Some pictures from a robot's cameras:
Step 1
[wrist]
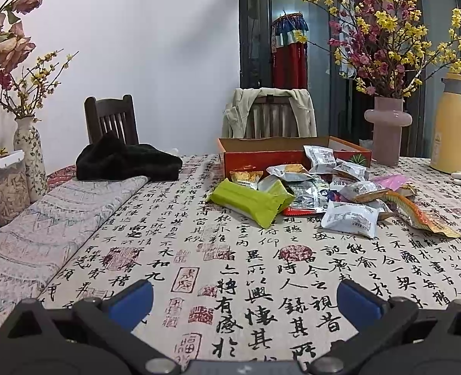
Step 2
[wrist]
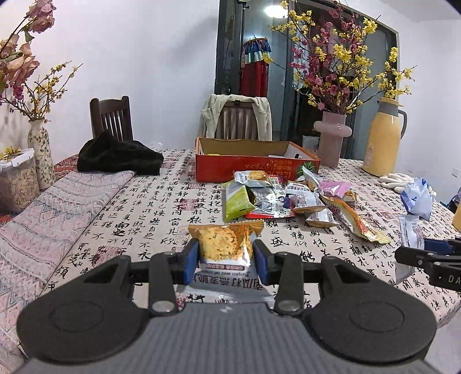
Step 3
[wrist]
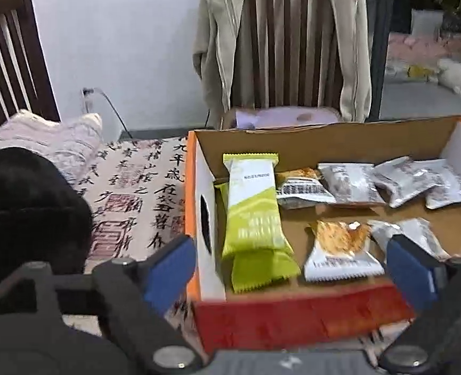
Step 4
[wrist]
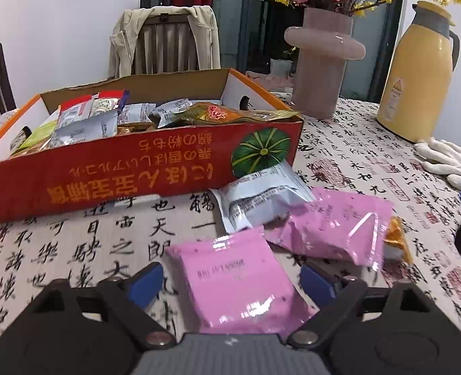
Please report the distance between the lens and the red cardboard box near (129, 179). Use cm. 19.7 cm
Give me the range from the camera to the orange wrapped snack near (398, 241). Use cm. 16.7 cm
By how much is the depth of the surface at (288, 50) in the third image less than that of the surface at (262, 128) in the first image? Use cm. 41.7 cm
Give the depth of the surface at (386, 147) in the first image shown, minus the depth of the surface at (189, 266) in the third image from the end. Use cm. 64.1 cm
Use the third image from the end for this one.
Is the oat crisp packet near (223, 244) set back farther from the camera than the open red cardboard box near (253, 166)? no
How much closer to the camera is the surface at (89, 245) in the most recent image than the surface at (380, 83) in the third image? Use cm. 173.9 cm
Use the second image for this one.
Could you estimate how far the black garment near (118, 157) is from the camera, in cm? 54.2 cm
